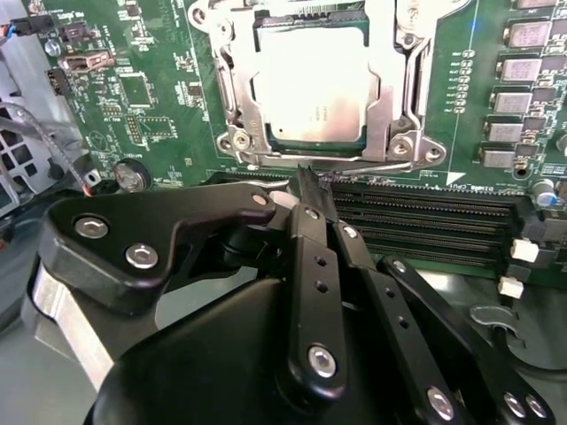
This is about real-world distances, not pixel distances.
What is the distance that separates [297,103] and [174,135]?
73 mm

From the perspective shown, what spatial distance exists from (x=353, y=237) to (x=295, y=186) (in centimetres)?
3.5

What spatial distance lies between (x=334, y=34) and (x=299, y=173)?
54 mm

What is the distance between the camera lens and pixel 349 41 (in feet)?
0.40

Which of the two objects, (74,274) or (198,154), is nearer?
(74,274)

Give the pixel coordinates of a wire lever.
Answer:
[386,167]

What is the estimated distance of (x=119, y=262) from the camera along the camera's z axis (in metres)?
0.07

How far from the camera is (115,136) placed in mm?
195

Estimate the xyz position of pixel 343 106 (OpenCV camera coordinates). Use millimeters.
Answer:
(23, -40, 134)

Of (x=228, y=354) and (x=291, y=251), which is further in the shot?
(x=291, y=251)

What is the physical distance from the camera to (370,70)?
125 millimetres

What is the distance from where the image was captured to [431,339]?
9.8cm

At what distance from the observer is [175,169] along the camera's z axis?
0.19 meters

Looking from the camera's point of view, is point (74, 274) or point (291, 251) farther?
point (291, 251)

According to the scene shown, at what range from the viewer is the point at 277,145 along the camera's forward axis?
0.15m

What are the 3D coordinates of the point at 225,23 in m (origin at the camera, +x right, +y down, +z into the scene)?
(-0.022, -0.072, 0.134)

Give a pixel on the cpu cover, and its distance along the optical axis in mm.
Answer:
(385, 106), 130 mm

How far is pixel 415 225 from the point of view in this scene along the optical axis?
15.9cm

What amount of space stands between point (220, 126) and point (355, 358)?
12.5 centimetres
